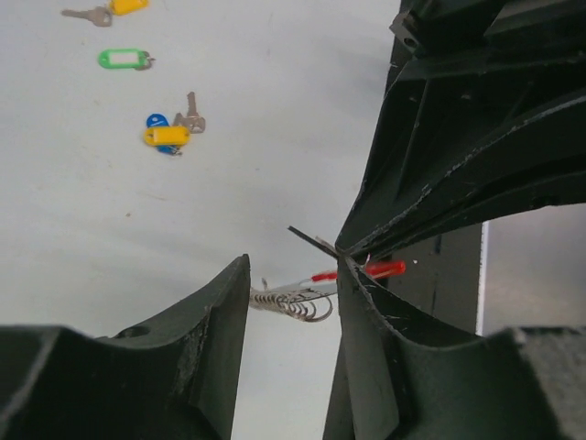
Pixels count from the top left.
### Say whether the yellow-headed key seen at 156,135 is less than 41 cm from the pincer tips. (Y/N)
Y

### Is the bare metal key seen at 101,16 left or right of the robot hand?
left

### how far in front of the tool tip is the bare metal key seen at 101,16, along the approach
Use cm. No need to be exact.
37

